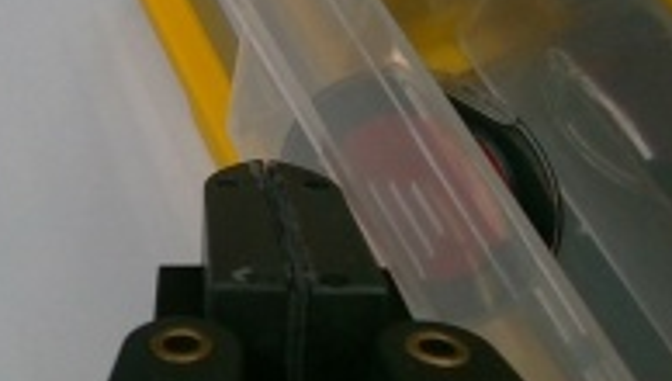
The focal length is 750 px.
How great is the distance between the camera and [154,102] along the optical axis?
31.2 centimetres

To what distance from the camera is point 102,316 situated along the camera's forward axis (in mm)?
271

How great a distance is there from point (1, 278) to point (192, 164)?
0.088 m

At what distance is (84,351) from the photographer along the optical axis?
264 millimetres

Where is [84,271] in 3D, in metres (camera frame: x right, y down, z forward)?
(-0.096, 0.031, 0.276)

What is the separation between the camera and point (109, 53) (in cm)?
31.6

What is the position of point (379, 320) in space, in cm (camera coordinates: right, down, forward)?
(0.4, 1.4, 8.5)

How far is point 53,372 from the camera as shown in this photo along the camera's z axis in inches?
10.19

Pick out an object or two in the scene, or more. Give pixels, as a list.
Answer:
- drawer wall (355, 46)

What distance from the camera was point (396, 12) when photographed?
181 mm

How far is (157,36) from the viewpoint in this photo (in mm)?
310

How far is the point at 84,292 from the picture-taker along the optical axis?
0.895 feet

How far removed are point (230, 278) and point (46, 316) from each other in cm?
20.8

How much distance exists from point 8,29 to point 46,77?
3.1cm
